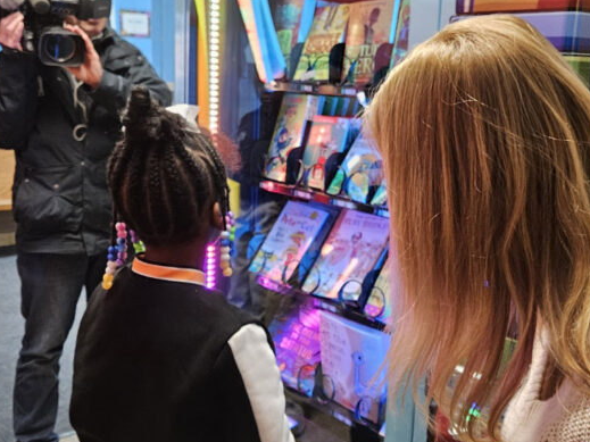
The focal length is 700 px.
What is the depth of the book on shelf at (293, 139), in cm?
245.1
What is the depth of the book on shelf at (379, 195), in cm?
196.8
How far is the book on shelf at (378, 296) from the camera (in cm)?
205.5
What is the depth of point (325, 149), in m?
2.266
